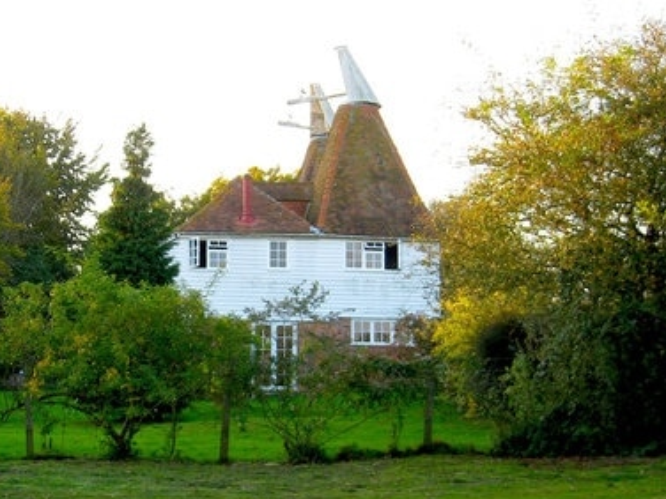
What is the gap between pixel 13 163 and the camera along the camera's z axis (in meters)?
68.4

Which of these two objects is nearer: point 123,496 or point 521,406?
point 123,496

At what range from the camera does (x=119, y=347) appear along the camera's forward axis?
73.4 ft

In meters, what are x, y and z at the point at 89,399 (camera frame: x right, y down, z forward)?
(-4.32, 2.66, 22.67)

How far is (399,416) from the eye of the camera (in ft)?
77.3

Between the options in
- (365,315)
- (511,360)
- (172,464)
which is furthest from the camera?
(365,315)

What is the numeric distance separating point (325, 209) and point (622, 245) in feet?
84.5

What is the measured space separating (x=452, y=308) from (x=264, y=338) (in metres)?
8.43

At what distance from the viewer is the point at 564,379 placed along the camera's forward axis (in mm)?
23348

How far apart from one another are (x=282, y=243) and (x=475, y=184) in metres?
23.1

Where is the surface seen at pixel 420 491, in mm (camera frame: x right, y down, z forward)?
(1269, 3502, 18718)

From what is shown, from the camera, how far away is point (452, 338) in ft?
96.3

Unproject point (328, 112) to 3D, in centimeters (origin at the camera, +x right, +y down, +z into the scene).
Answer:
(-21, -618, 5847)

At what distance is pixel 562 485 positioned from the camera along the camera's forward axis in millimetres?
19146

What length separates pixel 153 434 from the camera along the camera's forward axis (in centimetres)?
2528

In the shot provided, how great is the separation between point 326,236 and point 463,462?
26.6 m

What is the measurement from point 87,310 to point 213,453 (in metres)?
3.80

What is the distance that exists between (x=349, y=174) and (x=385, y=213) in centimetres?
225

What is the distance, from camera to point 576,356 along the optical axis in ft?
76.7

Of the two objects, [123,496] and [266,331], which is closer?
[123,496]

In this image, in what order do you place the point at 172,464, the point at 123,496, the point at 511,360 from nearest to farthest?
the point at 123,496 → the point at 172,464 → the point at 511,360

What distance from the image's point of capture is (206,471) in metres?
21.2

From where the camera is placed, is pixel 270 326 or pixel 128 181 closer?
pixel 270 326
